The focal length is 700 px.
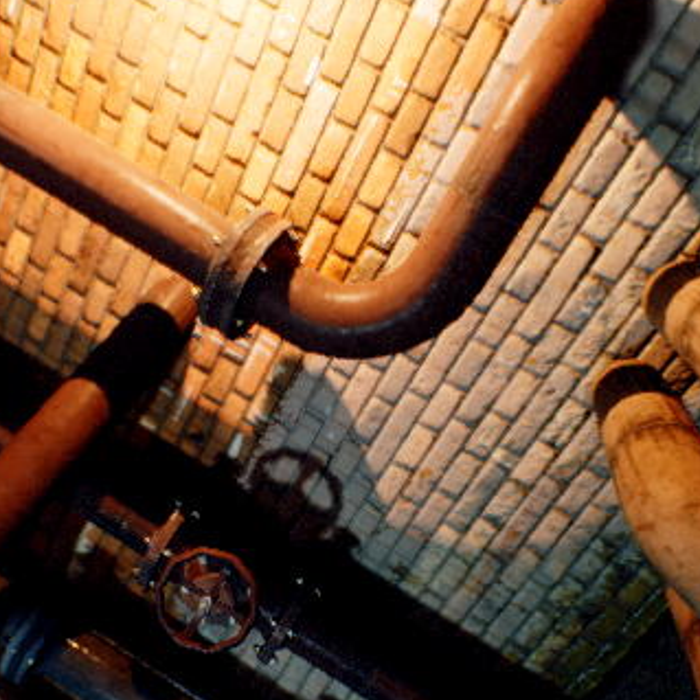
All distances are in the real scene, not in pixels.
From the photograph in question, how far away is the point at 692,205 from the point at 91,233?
1964 mm

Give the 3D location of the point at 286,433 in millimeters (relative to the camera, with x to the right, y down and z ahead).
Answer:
(-237, 323, 2572)

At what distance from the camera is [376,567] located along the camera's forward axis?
8.47 ft

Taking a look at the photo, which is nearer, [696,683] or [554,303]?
[696,683]

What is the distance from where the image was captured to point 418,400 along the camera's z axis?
245 centimetres

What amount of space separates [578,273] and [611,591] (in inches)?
43.9

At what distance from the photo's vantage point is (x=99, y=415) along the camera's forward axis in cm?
226

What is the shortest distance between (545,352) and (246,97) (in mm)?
1243

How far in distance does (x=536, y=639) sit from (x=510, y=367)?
3.39 feet

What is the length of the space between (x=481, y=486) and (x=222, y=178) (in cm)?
137

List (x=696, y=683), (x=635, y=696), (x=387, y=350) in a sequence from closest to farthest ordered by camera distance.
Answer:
(x=696, y=683)
(x=387, y=350)
(x=635, y=696)

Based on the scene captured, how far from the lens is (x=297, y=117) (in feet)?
7.66

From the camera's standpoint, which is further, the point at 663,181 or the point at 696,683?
the point at 663,181

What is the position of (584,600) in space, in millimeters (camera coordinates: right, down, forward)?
(839, 904, 2429)

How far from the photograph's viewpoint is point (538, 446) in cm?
238

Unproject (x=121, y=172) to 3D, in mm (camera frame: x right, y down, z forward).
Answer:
(-662, -493, 2113)

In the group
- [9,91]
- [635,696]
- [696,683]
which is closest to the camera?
[696,683]

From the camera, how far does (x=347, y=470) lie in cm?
254

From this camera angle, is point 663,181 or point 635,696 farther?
point 635,696

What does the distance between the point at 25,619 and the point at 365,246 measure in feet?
6.01

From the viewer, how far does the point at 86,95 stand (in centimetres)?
250

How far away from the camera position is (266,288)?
2039mm

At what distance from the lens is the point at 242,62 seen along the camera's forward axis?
7.67ft
